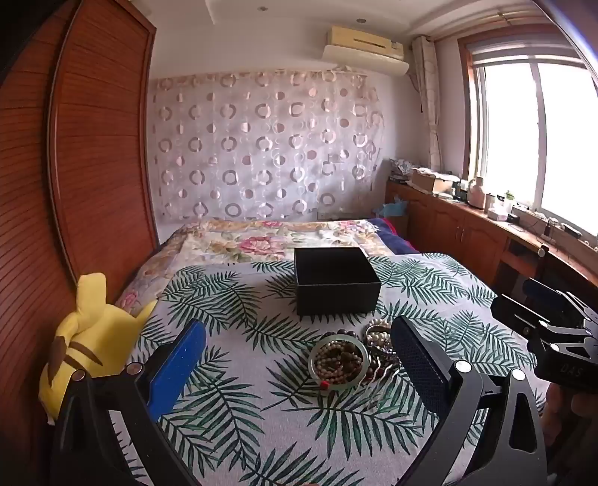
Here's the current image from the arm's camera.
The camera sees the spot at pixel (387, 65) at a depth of 157.9 cm.
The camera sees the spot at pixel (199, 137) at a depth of 178.8 cm.
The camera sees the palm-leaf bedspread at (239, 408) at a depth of 20.2 cm.
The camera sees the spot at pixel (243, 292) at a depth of 39.4 cm.
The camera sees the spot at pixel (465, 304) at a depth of 34.8 cm.
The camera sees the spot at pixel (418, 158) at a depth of 207.3 cm.
